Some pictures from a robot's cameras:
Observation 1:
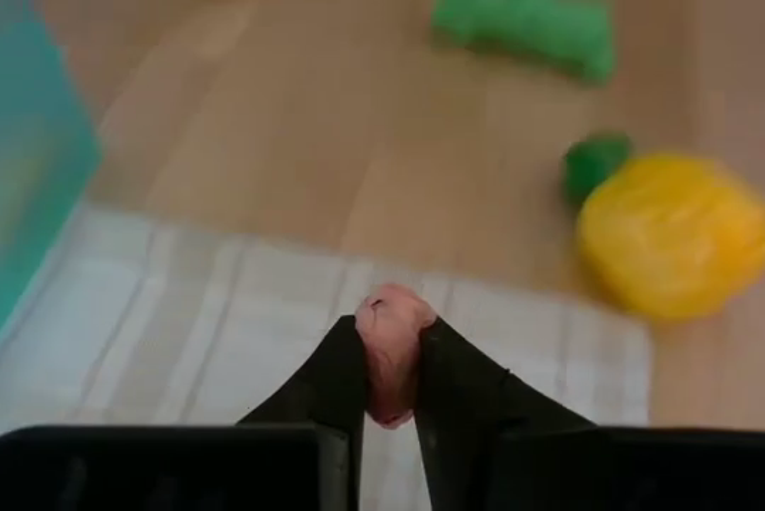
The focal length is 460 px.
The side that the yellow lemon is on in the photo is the right.
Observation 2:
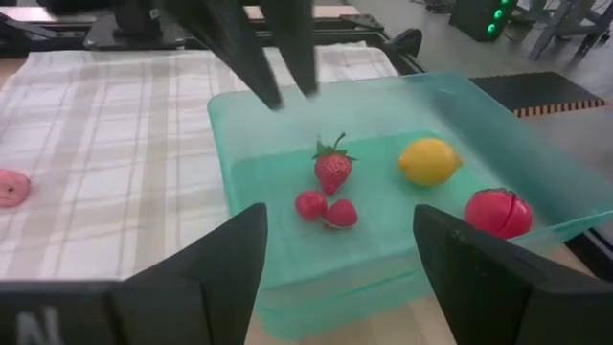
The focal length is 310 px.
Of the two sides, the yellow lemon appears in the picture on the right.
